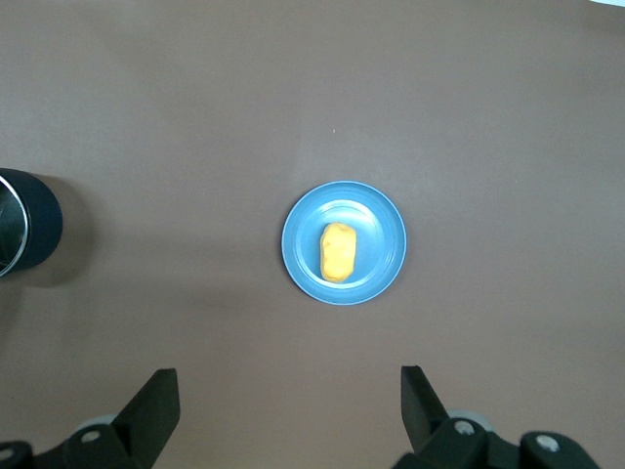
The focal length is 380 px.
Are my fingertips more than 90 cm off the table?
nope
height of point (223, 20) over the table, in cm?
It's 0.0 cm up.
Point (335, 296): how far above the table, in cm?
Its height is 1.6 cm.
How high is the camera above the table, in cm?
It's 61.2 cm up.
